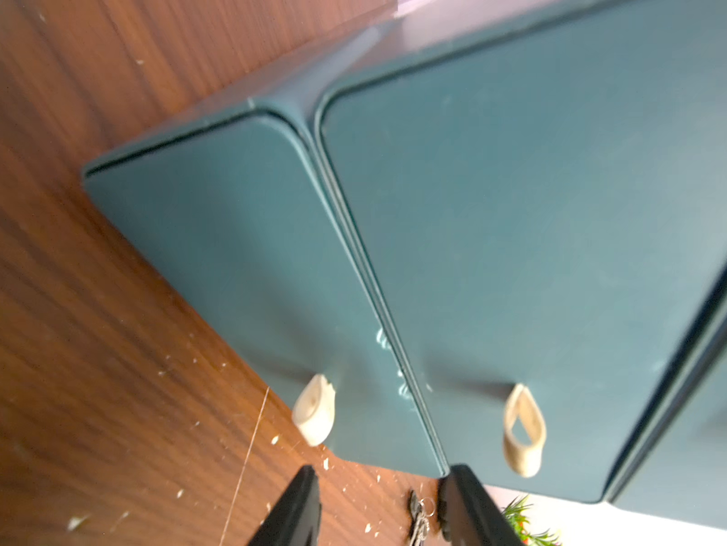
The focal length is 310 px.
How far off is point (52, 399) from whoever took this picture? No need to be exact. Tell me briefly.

Somewhere near 3 inches.

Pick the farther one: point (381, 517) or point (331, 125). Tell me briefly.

It's point (381, 517).

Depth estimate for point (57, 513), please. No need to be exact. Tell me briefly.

It's 3 inches away.

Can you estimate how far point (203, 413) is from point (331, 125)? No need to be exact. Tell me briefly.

It comes to 5 inches.

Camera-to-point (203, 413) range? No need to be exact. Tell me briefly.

5 inches or so.

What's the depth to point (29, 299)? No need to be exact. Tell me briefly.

The depth is 3 inches.

